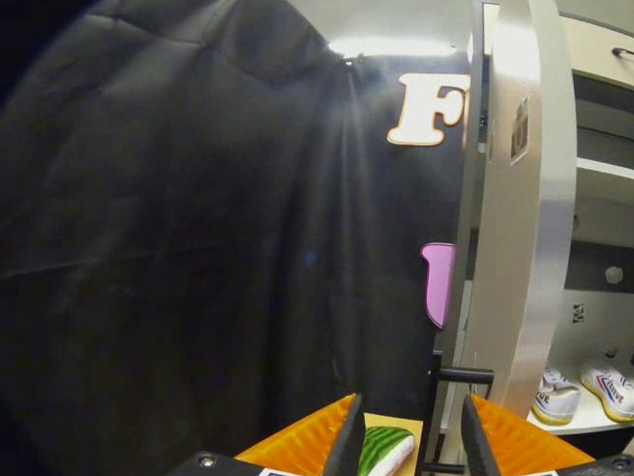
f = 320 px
What's the depth to the shoe cabinet near (631, 84)? Roughly is fine. Don't use digits.

twenty-one centimetres

What's the depth to the point at (219, 133)? Roughly is fine. Don't use digits.

forty-nine centimetres

What's the depth to the point at (255, 308)? Roughly is fine. Don't use digits.

sixty centimetres

What's the depth to the point at (373, 318)? Roughly is fine. Don't use digits.

eighty-three centimetres

What's the depth to the point at (398, 231)? Roughly is fine. Don't use digits.

eighty centimetres

What's the depth to the point at (170, 267)? Roughly is fine. Don't use digits.

forty-four centimetres

Which has the larger depth value, the point at (625, 383) or the point at (409, 301)?

the point at (409, 301)

The point at (255, 308) to the point at (373, 318), how far? Roughly is fine. Don't use digits.

thirty-eight centimetres

